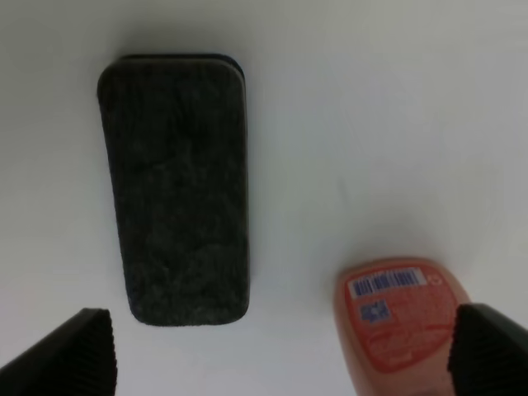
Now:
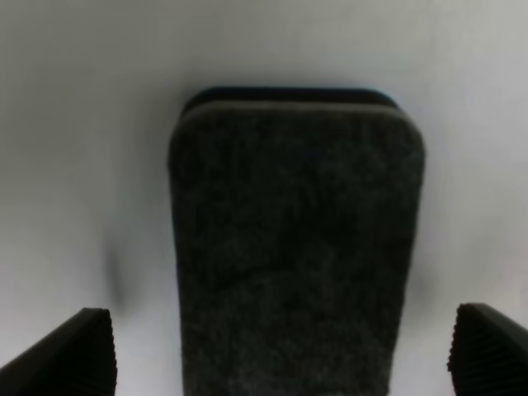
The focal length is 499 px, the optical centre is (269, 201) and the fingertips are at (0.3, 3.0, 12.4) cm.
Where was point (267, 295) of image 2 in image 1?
[164, 177]
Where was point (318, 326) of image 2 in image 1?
[196, 197]
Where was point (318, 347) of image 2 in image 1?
[198, 213]
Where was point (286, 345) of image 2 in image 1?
[179, 211]
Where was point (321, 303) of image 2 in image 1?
[195, 180]
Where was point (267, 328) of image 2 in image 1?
[167, 200]
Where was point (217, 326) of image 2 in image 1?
[135, 198]
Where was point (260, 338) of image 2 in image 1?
[163, 207]
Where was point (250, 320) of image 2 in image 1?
[156, 194]
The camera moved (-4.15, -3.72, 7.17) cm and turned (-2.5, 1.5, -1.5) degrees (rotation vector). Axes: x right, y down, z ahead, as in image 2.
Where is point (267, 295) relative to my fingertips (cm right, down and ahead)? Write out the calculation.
Same point in image 1: (164, 177)
Lens distortion: small
Without the rotation = (164, 177) rotated by (2.5, -1.5, 1.5) degrees = (151, 152)
Disparity in y = 152 - 295 = -143 px
Pixels from centre = 152 - 201 = -49 px
Depth = (focal length * move down - pixels from centre * move ahead) / disparity = (499 * (-3.72) - (-49) * 7.17) / (-143) = (-1856.28 - (-351.33)) / (-143) = -1504.95 / (-143) = 10.5 cm
Right of the camera = (x - centre x) * depth / focal length = (267 - 269) * 10.5 / 499 = 0.0 cm
Down from the camera = (y - centre y) * depth / focal length = (295 - 201) * 10.5 / 499 = 2.0 cm
From the fingertips = (right, down, depth) - fingertips = (0.0, 2.0, 10.5) - (0.3, 3.0, 12.4) = (-0.3, -1.0, -1.9) cm
Is that point where the fingertips would close? maybe
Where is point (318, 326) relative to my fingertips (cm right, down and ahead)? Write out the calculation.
Same point in image 1: (196, 197)
Lens distortion: small
Without the rotation = (196, 197) rotated by (2.5, -1.5, 1.5) degrees = (183, 173)
Disparity in y = 173 - 326 = -153 px
Pixels from centre = 173 - 201 = -28 px
Depth = (focal length * move down - pixels from centre * move ahead) / disparity = (499 * (-3.72) - (-28) * 7.17) / (-153) = (-1856.28 - (-200.76)) / (-153) = -1655.52 / (-153) = 10.8 cm
Right of the camera = (x - centre x) * depth / focal length = (318 - 269) * 10.8 / 499 = 1.1 cm
Down from the camera = (y - centre y) * depth / focal length = (326 - 201) * 10.8 / 499 = 2.7 cm
From the fingertips = (right, down, depth) - fingertips = (1.1, 2.7, 10.8) - (0.3, 3.0, 12.4) = (0.8, -0.3, -1.6) cm
Is that point where the fingertips would close? yes
